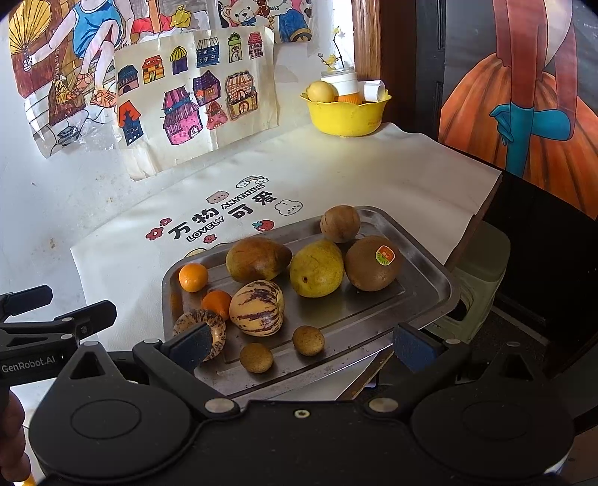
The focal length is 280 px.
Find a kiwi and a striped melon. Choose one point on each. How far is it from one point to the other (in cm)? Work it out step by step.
Kiwi: at (370, 267), depth ≈ 26.6 cm
Striped melon: at (256, 311), depth ≈ 23.9 cm
Offset in the image plane ≈ 11.2 cm
Depth offset = 26.6 - 23.9 = 2.7 cm
Distance = √(offset in the image plane² + depth offset²) = √(11.2² + 2.7²) = 11.5 cm
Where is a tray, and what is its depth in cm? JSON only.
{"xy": [355, 321], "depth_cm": 27.0}
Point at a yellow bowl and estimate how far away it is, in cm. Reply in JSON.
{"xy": [341, 119], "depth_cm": 54.8}
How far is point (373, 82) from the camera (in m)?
0.562
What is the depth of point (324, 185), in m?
0.459
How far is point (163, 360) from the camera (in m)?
0.073
